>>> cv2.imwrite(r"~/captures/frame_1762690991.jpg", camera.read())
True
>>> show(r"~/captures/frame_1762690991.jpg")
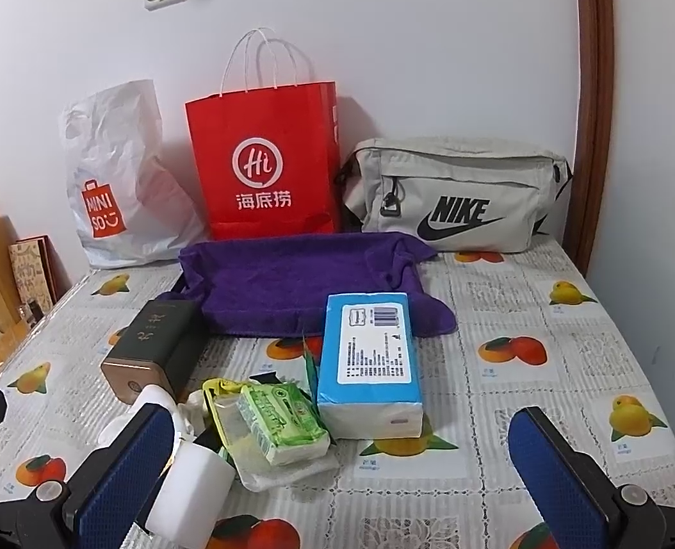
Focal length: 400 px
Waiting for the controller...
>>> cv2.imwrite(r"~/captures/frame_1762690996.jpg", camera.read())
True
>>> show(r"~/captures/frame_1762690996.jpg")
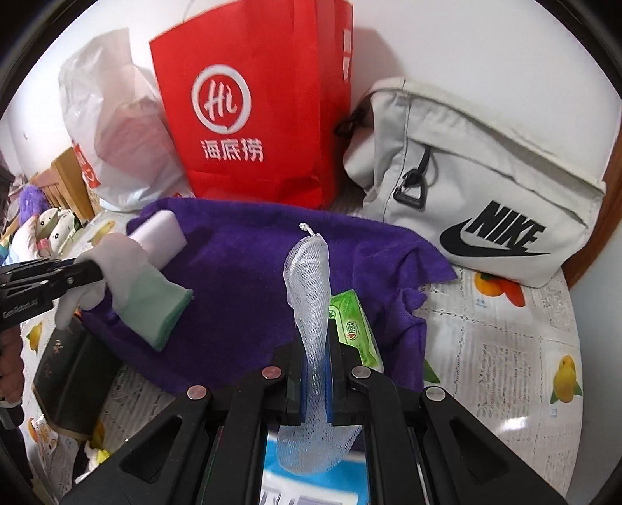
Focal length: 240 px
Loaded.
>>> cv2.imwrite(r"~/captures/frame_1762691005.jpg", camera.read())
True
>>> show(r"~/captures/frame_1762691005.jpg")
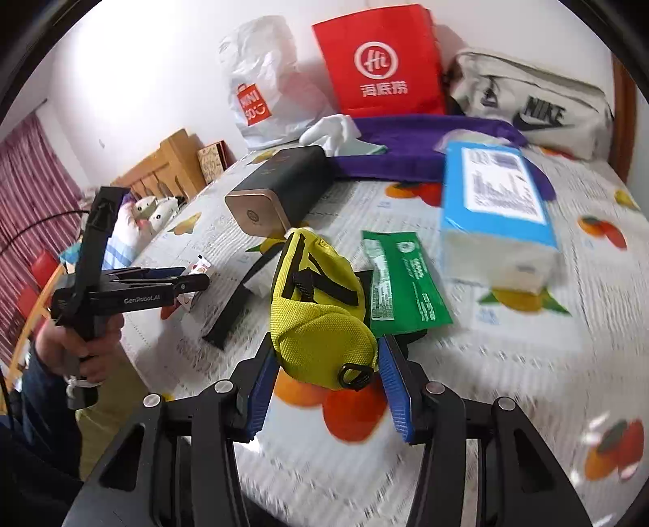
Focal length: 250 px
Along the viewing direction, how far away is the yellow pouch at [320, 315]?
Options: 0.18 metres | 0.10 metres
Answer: 0.10 metres
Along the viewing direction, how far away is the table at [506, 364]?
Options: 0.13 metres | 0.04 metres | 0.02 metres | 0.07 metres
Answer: 0.13 metres
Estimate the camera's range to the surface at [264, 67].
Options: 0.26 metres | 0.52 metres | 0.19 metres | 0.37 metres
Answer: 0.37 metres
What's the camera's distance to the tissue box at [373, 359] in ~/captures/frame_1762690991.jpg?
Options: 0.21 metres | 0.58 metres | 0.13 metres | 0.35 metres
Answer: 0.35 metres
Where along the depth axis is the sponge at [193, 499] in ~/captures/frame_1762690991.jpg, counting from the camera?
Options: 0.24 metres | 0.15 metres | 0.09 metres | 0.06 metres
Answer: 0.24 metres
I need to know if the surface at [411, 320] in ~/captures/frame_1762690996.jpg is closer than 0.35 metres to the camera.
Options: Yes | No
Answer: Yes
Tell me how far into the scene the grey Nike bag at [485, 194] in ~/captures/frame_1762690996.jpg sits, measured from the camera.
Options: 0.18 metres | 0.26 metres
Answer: 0.18 metres
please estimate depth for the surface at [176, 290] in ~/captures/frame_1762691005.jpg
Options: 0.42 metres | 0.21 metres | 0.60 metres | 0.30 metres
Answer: 0.21 metres
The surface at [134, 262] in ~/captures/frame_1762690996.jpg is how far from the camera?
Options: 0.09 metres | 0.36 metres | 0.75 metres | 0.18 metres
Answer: 0.18 metres
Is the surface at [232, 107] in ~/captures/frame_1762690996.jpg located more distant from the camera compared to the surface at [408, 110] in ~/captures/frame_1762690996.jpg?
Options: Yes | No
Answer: Yes
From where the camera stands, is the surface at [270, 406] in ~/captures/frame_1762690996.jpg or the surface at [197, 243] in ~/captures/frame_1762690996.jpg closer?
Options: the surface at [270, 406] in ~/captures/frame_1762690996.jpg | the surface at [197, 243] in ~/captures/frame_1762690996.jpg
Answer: the surface at [270, 406] in ~/captures/frame_1762690996.jpg
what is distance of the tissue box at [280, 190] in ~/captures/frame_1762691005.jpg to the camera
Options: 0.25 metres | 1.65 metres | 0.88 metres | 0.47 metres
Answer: 0.25 metres
